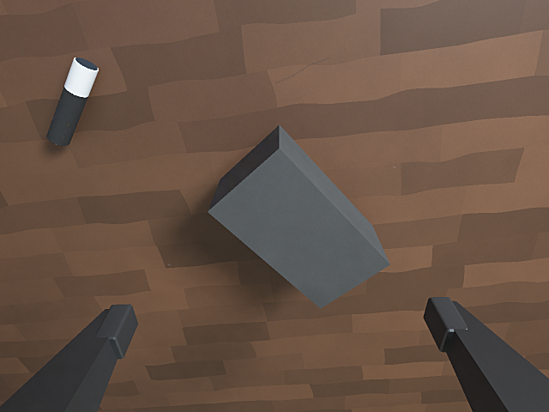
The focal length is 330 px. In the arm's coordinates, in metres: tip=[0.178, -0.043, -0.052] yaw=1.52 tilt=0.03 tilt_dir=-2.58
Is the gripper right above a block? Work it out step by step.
Block: at (298, 220)
Where the gripper would land: (279, 237)
Gap right in the image ≈ 0.009 m
Gap up in the image ≈ 0.009 m
Image right, in the arm's axes = (cos(yaw), sin(yaw)) = (cos(1.52), sin(1.52)) = (0.051, 0.999)
Image up, in the arm's axes = (-sin(yaw), cos(yaw)) = (-0.999, 0.051)
Move = gap right × image right + gap up × image up = 0.009 × (0.051, 0.999) + 0.009 × (-0.999, 0.051) = (-0.009, 0.009) m
New position = tip + move = (0.178, -0.043) + (-0.009, 0.009) = (0.169, -0.034) m
Length of the move = √((-0.009)² + 0.009²) = 0.013 m
Lined up (within 0.02 m)? 0.013 < 0.02, so yes
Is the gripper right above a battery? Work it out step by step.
Battery: at (72, 101)
Where the gripper would land: (279, 237)
Gap right in the image ≈ -0.097 m
Gap up in the image ≈ 0.060 m
Image right, in the arm's axes = (cos(yaw), sin(yaw)) = (cos(1.52), sin(1.52)) = (0.051, 0.999)
Image up, in the arm's axes = (-sin(yaw), cos(yaw)) = (-0.999, 0.051)
Move = gap right × image right + gap up × image up = -0.097 × (0.051, 0.999) + 0.060 × (-0.999, 0.051) = (-0.065, -0.094) m
New position = tip + move = (0.178, -0.043) + (-0.065, -0.094) = (0.113, -0.137) m
Length of the move = √((-0.065)² + (-0.094)²) = 0.114 m
Lined up (within 0.02 m)? 0.114 ≥ 0.02, so no
